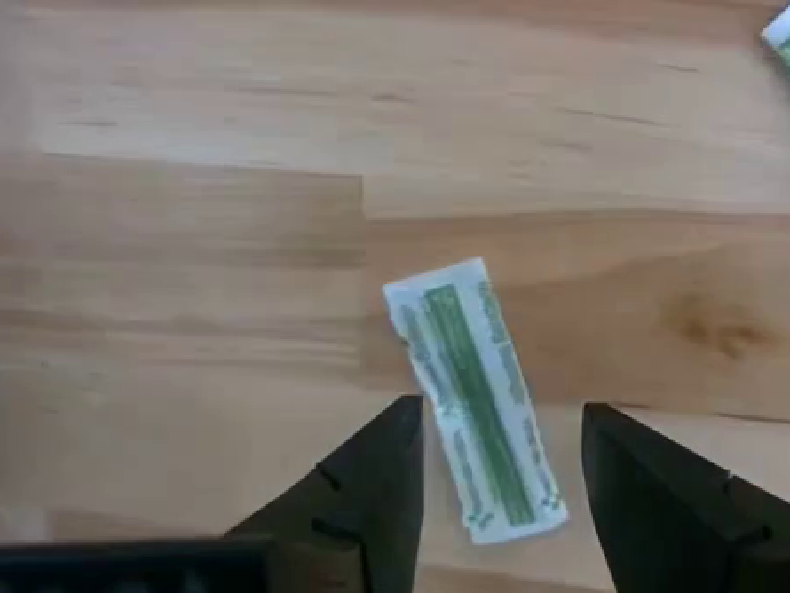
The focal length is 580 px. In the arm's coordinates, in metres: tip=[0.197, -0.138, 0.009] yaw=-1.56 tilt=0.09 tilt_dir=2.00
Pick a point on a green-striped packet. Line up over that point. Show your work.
Green-striped packet: at (474, 400)
Where the gripper would land: (509, 405)
Offset right in the image ≈ -0.007 m
Offset up in the image ≈ 0.001 m
Image right, in the arm's axes = (cos(yaw), sin(yaw)) = (cos(-1.56), sin(-1.56)) = (0.011, -1.000)
Image up, in the arm's axes = (-sin(yaw), cos(yaw)) = (1.000, 0.011)
Move = offset right × image right + offset up × image up = -0.007 × (0.011, -1.000) + 0.001 × (1.000, 0.011) = (0.001, 0.007) m
Target = tip + move = (0.197, -0.138) + (0.001, 0.007) = (0.198, -0.131) m
Distance to move = √(0.001² + 0.007²) = 0.007 m
Already lined up (within 0.02 m)? 0.007 < 0.02, so yes
